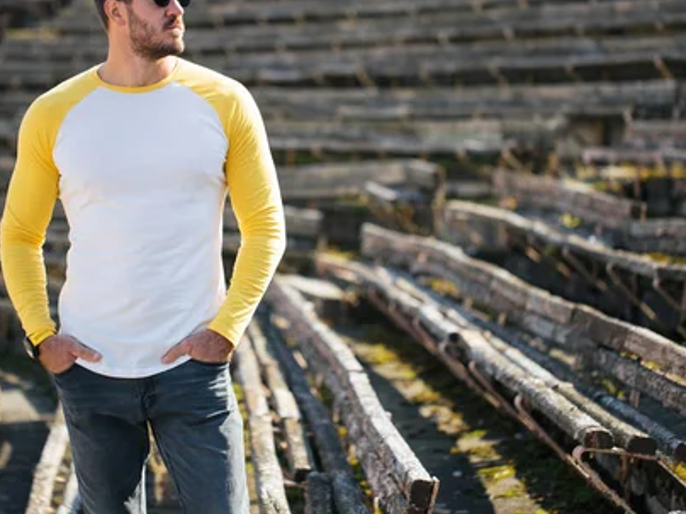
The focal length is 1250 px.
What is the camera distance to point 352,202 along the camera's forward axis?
1189cm

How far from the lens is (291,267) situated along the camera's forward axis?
10.8 m

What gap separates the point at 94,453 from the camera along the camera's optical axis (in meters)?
3.37

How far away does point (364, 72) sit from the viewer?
14454 millimetres

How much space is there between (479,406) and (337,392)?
0.93 m

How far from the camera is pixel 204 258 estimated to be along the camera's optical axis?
133 inches

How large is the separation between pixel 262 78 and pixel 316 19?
1.51 m

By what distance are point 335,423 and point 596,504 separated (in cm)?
195

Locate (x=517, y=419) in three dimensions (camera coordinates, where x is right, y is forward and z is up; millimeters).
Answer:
(884, 6365, -827)

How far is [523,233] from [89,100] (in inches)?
233

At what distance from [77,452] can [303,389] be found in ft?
12.3

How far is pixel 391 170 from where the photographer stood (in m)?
11.8

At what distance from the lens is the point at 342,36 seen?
1525 centimetres

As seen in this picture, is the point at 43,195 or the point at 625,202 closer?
the point at 43,195

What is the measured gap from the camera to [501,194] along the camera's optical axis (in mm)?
10915

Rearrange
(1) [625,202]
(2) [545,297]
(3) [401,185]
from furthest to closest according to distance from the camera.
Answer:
(3) [401,185] → (1) [625,202] → (2) [545,297]

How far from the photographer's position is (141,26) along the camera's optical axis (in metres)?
3.40

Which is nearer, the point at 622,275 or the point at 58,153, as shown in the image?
the point at 58,153

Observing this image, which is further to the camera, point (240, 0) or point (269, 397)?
point (240, 0)

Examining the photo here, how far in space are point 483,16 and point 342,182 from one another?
139 inches

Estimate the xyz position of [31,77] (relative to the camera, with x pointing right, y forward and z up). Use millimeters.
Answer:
(-4059, 16116, 2344)

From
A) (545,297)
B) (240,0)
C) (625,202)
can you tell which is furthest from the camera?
(240,0)

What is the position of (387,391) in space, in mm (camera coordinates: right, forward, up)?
(265, 7373, -791)
